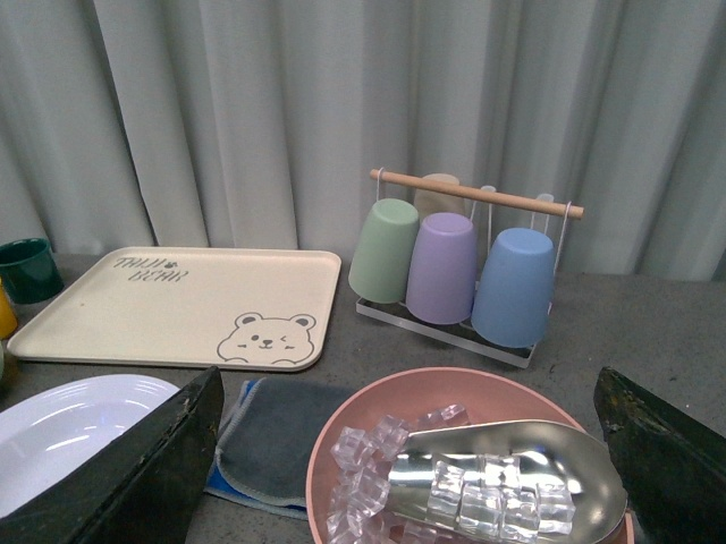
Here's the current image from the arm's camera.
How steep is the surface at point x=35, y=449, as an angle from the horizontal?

40°

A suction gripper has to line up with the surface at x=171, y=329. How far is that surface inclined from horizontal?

3°

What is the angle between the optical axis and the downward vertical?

58°

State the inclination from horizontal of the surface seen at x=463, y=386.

80°

